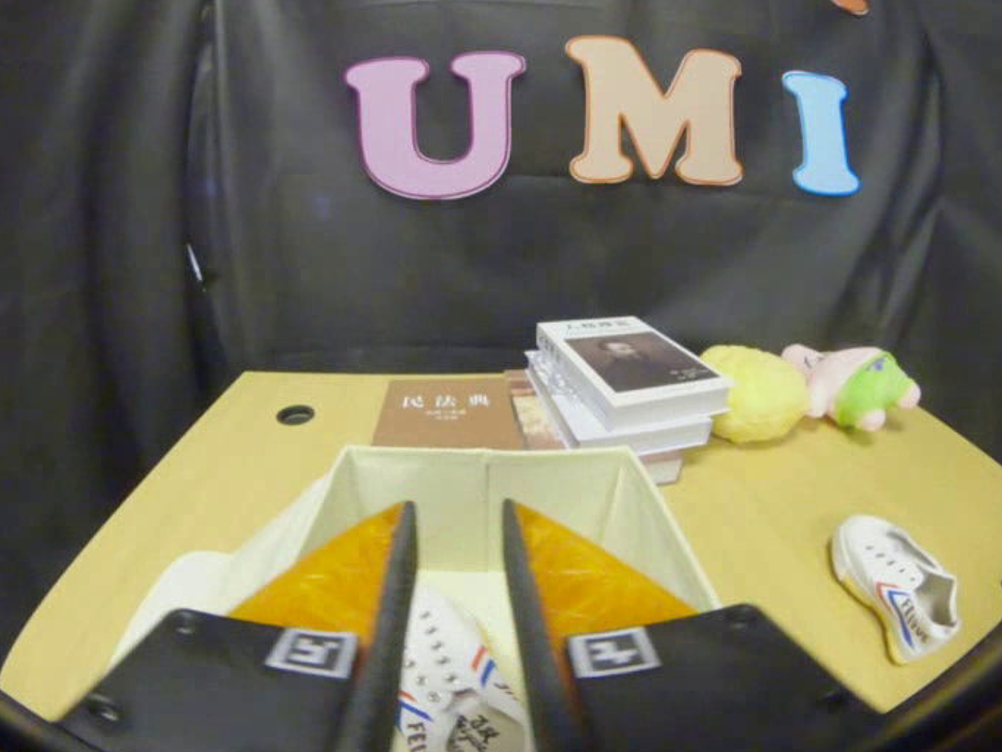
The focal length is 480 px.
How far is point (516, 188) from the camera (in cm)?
77.1
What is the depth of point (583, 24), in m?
0.648
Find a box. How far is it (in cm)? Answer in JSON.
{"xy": [591, 488], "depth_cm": 30.9}
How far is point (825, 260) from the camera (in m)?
0.776
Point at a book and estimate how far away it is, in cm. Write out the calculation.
Position in the image: (441, 411)
Edge pixels: (381, 413), (513, 413)
Apparent size = 513 - 381 = 132 px
True size ~ 17.5 cm
Depth = focal length * true size / apparent size = 480 * 17.5 / 132 = 63.6 cm
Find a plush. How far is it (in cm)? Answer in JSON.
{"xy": [766, 400], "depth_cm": 50.2}
